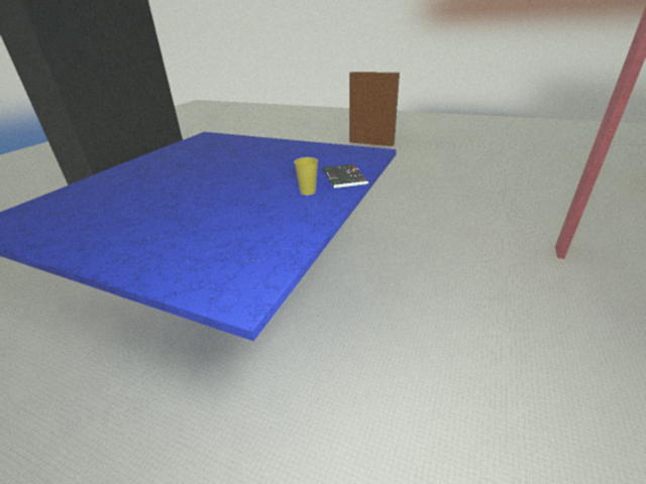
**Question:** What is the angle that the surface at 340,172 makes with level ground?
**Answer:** 0°

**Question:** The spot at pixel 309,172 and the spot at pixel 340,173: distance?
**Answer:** 19.9 centimeters

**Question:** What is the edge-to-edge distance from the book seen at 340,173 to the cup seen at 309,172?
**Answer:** 6.2 centimeters

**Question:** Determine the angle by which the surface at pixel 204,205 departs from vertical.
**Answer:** 90°

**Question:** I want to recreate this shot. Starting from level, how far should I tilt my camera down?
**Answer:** 32°

